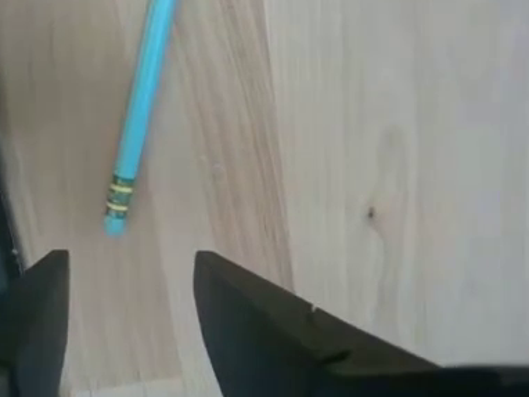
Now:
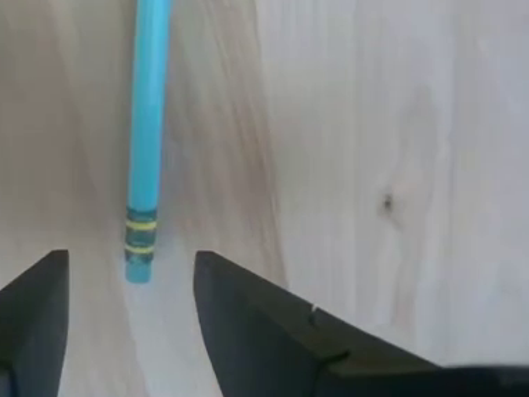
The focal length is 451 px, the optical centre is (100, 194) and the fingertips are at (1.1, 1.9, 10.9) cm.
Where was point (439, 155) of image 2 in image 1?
[410, 180]
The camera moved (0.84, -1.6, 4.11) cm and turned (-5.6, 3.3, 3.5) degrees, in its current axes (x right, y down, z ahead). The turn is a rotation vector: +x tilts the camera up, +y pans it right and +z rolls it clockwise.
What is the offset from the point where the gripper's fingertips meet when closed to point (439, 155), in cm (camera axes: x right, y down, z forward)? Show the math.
Match in image 1: (410, 180)
Lens distortion: small
Corrected for the turn = (410, 180) rotated by (5.6, -3.3, -3.5) degrees = (373, 119)
Shift in x = 373 - 439 = -66 px
Pixels from centre = 373 - 100 = 273 px
Depth = (focal length · move right - pixels from centre · move ahead) / shift = (451 · 0.84 - 273 · 4.11) / (-66) = (378.84 - 1122.03) / (-66) = -743.19 / (-66) = 11.3 cm
Right of the camera ≈ 8.7 cm
Down from the camera ≈ -1.0 cm
Offset = (right, down, depth) - fingertips = (8.7, -1.0, 11.3) - (1.1, 1.9, 10.9) = (7.6, -2.9, 0.4) cm
Between the fingers? no
